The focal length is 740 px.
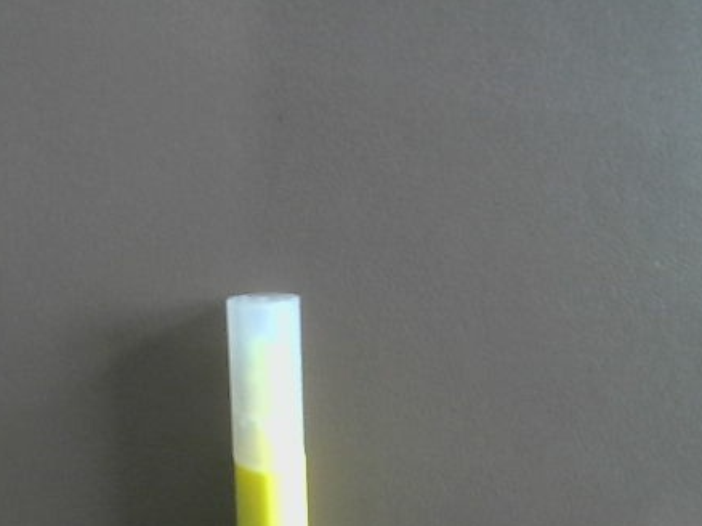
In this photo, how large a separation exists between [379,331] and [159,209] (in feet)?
0.18

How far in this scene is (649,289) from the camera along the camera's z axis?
0.559 ft

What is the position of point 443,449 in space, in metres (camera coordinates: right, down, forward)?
(0.021, 0.042, 0.169)

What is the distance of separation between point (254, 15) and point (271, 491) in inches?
3.96

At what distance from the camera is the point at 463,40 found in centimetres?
16.2

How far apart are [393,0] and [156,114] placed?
0.06 metres

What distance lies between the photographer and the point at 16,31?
15.3 cm

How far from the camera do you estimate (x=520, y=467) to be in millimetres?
170

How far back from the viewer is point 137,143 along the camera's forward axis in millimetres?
157

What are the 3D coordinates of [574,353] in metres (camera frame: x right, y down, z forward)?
(0.050, 0.020, 0.170)

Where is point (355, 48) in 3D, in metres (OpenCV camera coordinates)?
(0.001, -0.045, 0.160)

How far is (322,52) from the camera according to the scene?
16.0 cm

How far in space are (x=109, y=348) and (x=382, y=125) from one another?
7.7cm

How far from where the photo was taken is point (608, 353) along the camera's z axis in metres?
0.17

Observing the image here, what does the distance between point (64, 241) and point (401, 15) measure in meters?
0.09

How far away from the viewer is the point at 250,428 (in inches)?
6.03

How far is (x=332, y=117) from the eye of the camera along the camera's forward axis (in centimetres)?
16.1

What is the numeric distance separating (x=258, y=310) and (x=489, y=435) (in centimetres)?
6.0
